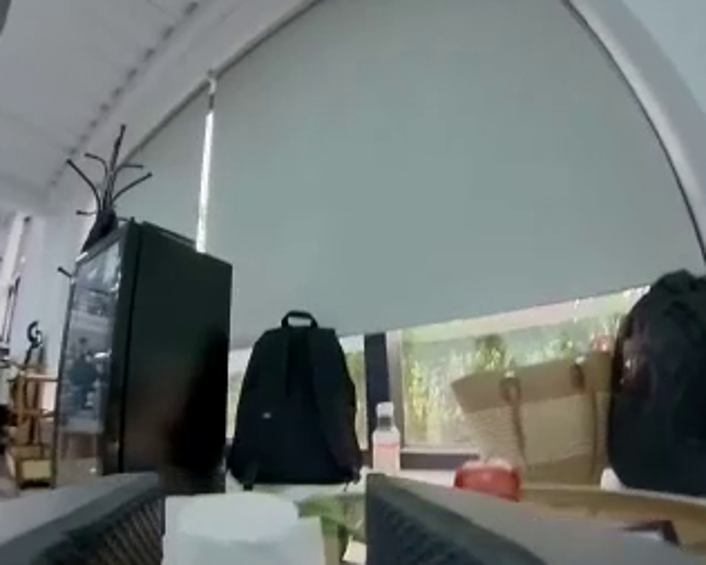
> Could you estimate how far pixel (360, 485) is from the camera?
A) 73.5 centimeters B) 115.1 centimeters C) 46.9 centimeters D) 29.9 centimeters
A) 73.5 centimeters
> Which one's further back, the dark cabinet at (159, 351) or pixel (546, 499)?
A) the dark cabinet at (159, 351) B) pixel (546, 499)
A) the dark cabinet at (159, 351)
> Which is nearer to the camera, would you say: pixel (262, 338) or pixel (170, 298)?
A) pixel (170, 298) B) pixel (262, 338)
A) pixel (170, 298)
